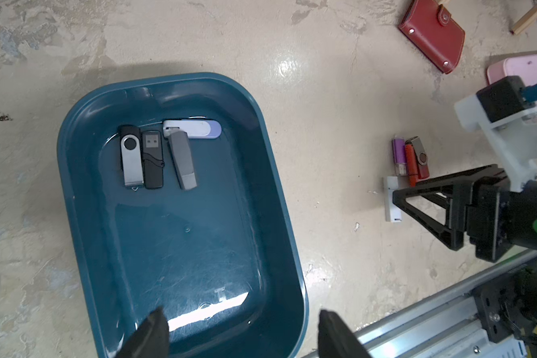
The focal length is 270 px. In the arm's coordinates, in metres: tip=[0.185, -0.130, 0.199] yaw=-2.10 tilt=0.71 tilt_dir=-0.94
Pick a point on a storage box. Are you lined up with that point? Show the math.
Storage box: at (184, 238)
Going straight down, the gripper lands at: (188, 259)
Offset right in the picture: about -0.004 m
Offset up in the picture: about 0.020 m
Picture right, in the arm's axes = (cos(yaw), sin(yaw)) = (cos(-2.10), sin(-2.10)) = (-0.505, -0.863)
Picture up, in the arm's axes = (-sin(yaw), cos(yaw)) = (0.863, -0.505)
Move = offset right * picture right + offset up * picture up = -0.004 * (-0.505, -0.863) + 0.020 * (0.863, -0.505) = (0.019, -0.007) m
Target = tip + move = (0.185, -0.130) + (0.019, -0.007) = (0.204, -0.137) m
Distance to move = sqrt(0.019^2 + (-0.007)^2) = 0.02025 m
Lined up (within 0.02 m)? 0.02025 >= 0.02, so no
